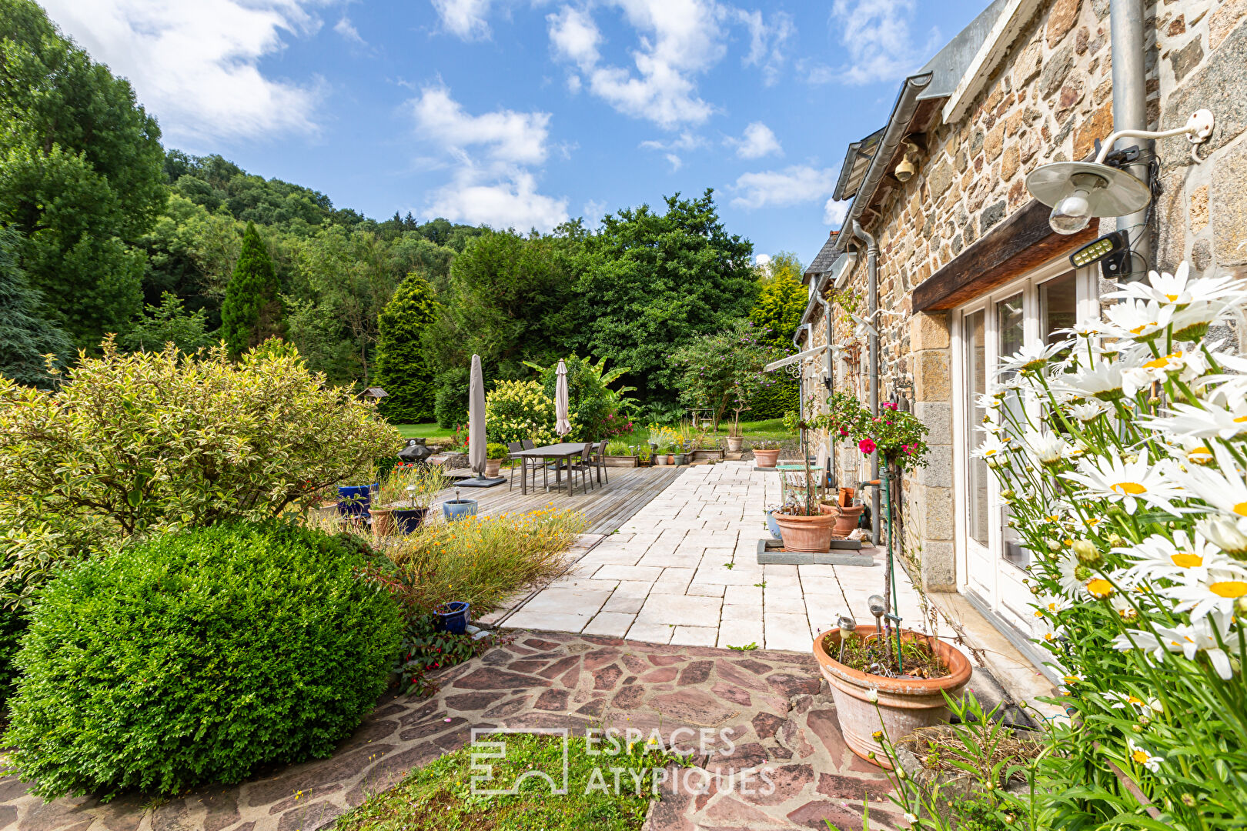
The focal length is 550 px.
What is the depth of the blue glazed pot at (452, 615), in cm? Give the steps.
Edges: (433, 615), (470, 615)
Physical size ≈ 23.2 cm
Size in the image = 470 - 433 = 37 px
Depth = focal length · physical size / size in the image = 550 · 23.2 / 37 = 344.9 cm
